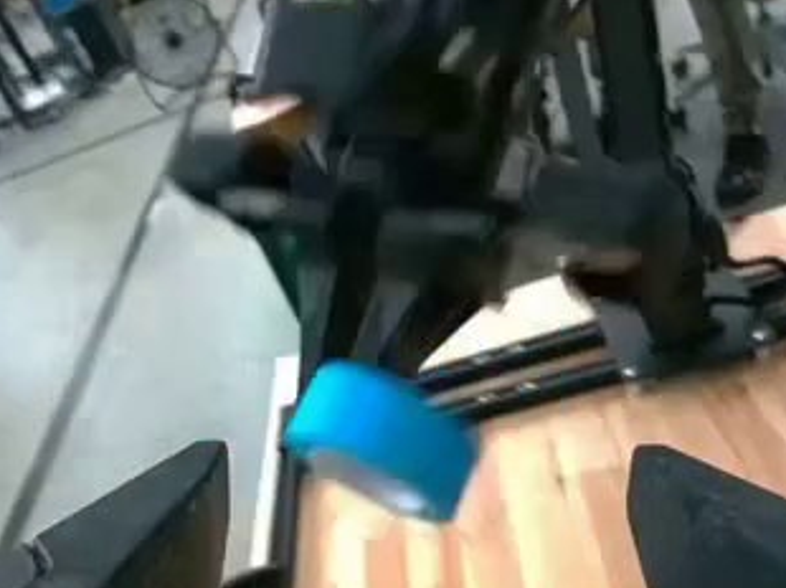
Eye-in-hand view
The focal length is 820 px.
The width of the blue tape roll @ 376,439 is 3.7 centimeters.
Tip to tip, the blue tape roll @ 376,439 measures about 5.8 centimeters.
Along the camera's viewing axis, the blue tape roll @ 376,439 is 24.6 centimeters out.
